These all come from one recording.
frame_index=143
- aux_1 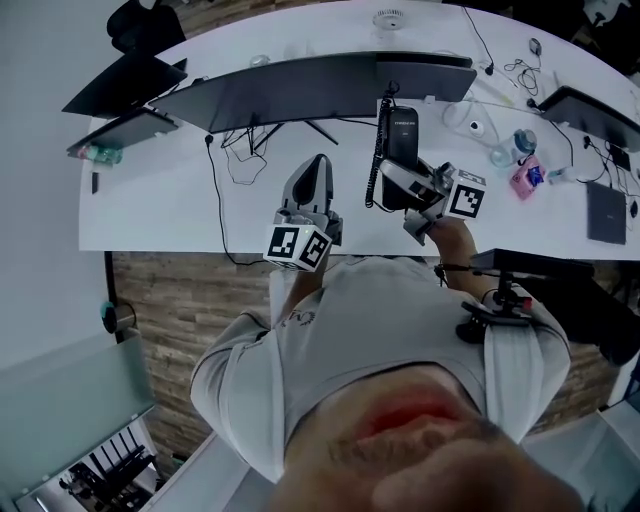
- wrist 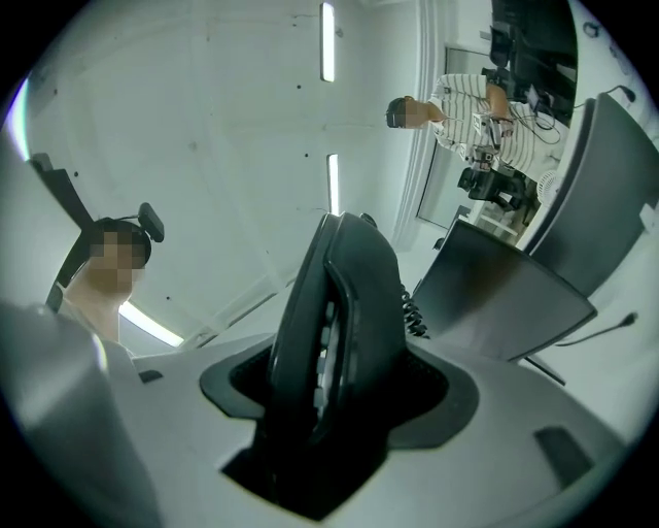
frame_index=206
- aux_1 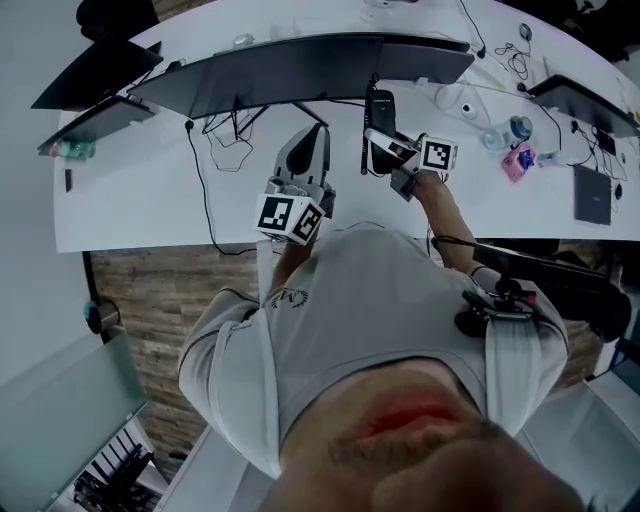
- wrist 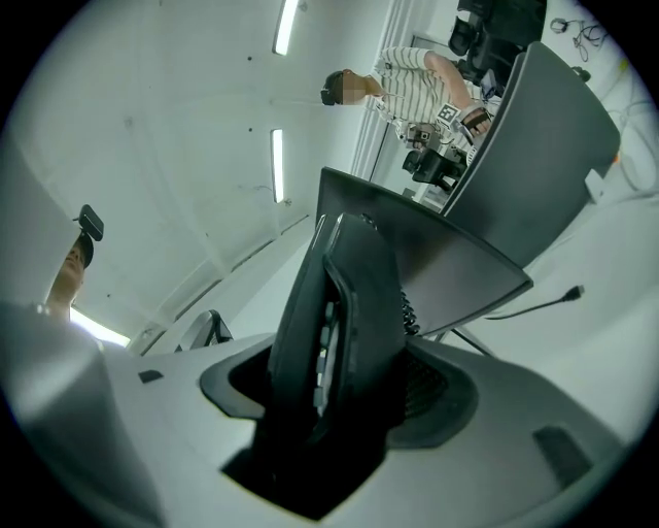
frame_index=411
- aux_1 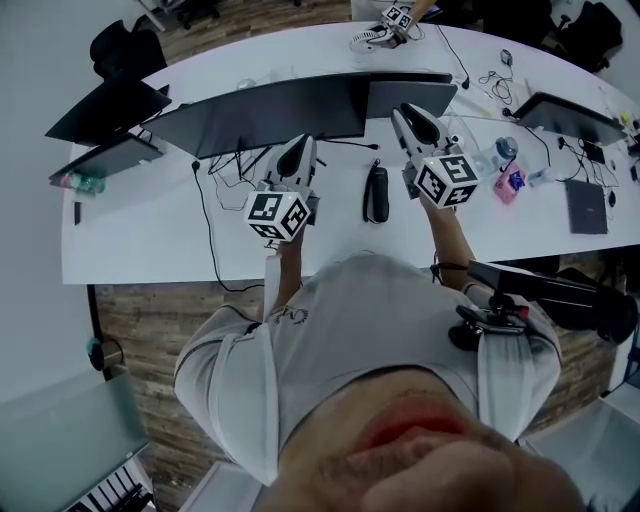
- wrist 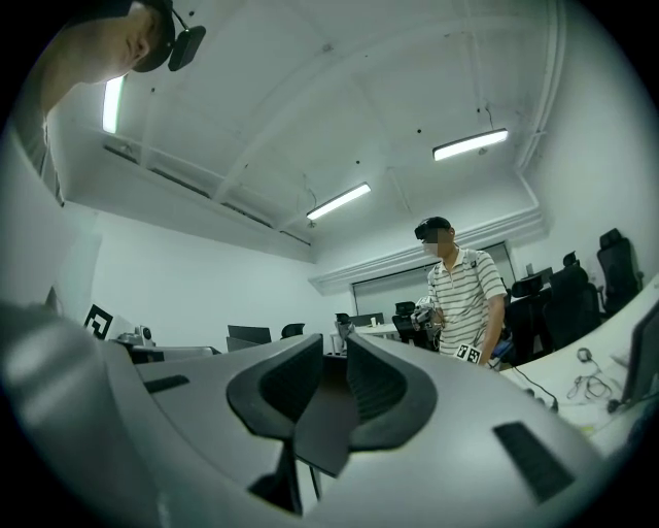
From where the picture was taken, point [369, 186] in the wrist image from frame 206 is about 0.18 m away.
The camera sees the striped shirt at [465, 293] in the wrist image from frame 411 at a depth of 0.74 m.
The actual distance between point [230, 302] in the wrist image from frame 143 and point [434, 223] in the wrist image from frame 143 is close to 4.58 m.
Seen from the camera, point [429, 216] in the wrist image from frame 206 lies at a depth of 0.17 m.
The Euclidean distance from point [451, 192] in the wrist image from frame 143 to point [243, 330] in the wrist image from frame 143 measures 5.03 m.
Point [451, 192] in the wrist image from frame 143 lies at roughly 2.54 m from the camera.
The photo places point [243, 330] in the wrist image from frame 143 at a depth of 2.74 m.
